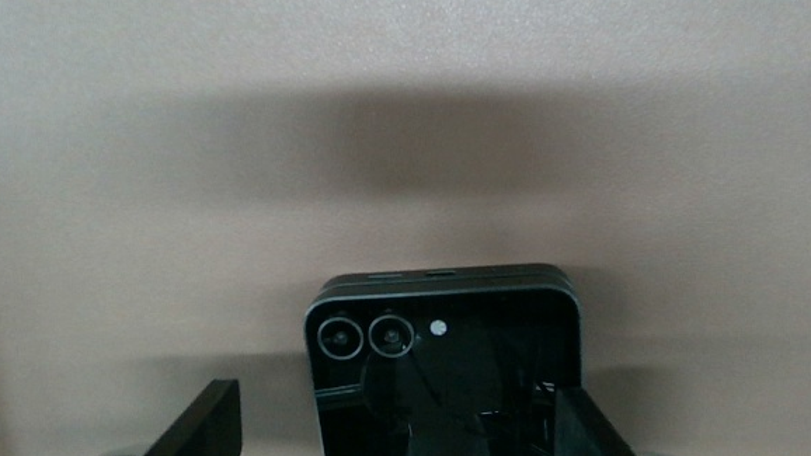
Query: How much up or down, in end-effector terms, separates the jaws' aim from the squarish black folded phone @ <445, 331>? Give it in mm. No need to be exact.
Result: Shift 29 millimetres up to line up.
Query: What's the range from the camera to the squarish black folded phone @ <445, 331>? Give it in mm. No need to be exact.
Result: 136 millimetres.
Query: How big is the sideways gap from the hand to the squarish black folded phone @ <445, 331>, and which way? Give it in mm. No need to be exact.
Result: That's 13 millimetres to the right.
